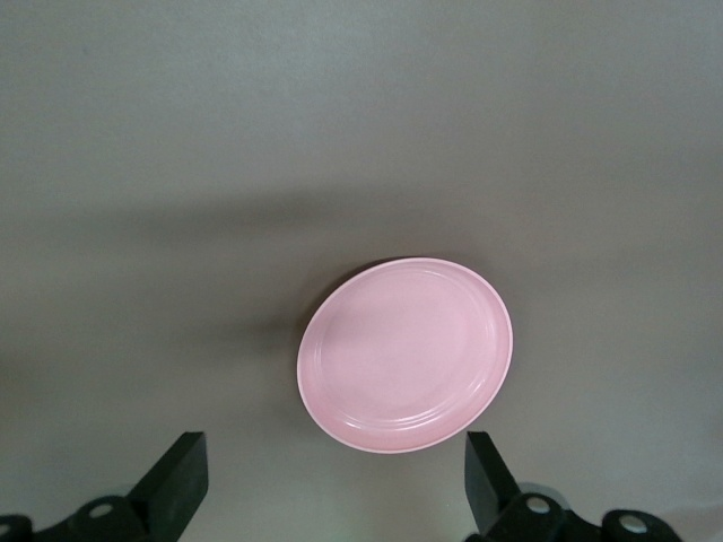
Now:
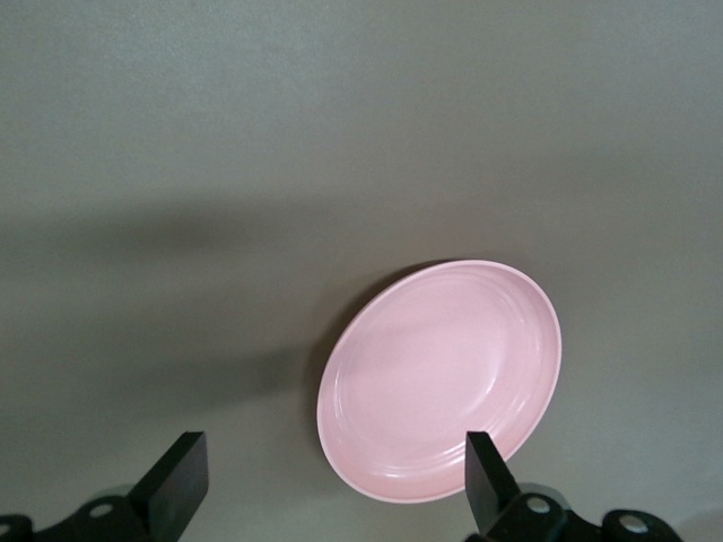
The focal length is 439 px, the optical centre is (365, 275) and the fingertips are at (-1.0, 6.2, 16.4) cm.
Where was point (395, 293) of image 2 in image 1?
[364, 280]
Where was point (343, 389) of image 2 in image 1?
[321, 355]
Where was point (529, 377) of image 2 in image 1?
[486, 361]
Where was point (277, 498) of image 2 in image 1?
[271, 438]
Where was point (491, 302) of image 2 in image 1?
[453, 294]
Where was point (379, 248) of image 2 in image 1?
[352, 244]
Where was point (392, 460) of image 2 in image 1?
[366, 417]
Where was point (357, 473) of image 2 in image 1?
[335, 425]
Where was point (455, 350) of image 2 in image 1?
[421, 332]
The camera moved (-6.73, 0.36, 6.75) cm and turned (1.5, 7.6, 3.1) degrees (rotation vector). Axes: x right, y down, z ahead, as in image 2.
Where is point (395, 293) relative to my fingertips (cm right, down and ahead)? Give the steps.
Match in image 1: (364, 280)
Lens distortion: small
With the camera's turn undone = (364, 280) rotated by (-1.5, -7.6, -3.1) degrees = (306, 293)
Parallax in x = 306 − 395 = -89 px
Pixels from centre = 306 − 365 = -59 px
Depth = (focal length × move right − pixels from centre × move ahead) / parallax = (439 × (-6.73) − (-59) × 6.75) / (-89) = (-2954.47 − (-398.25)) / (-89) = -2556.22 / (-89) = 28.7 cm
Right of the camera = (x − centre x) × depth / focal length = (395 − 365) × 28.7 / 439 = 2.0 cm
Down from the camera = (y − centre y) × depth / focal length = (293 − 275) × 28.7 / 439 = 1.2 cm
From the fingertips = (right, down, depth) − fingertips = (2.0, 1.2, 28.7) − (-1.0, 6.2, 16.4) = (3.0, -5.0, 12.3) cm
Would the fingertips close on that exact spot? no
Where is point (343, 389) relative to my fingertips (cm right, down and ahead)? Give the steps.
Match in image 1: (321, 355)
Lens distortion: small
With the camera's turn undone = (321, 355) rotated by (-1.5, -7.6, -3.1) degrees = (266, 373)
Parallax in x = 266 − 343 = -77 px
Pixels from centre = 266 − 365 = -99 px
Depth = (focal length × move right − pixels from centre × move ahead) / parallax = (439 × (-6.73) − (-99) × 6.75) / (-77) = (-2954.47 − (-668.25)) / (-77) = -2286.22 / (-77) = 29.7 cm
Right of the camera = (x − centre x) × depth / focal length = (343 − 365) × 29.7 / 439 = -1.5 cm
Down from the camera = (y − centre y) × depth / focal length = (389 − 275) × 29.7 / 439 = 7.7 cm
From the fingertips = (right, down, depth) − fingertips = (-1.5, 7.7, 29.7) − (-1.0, 6.2, 16.4) = (-0.5, 1.5, 13.3) cm
Would the fingertips close on that exact spot? no
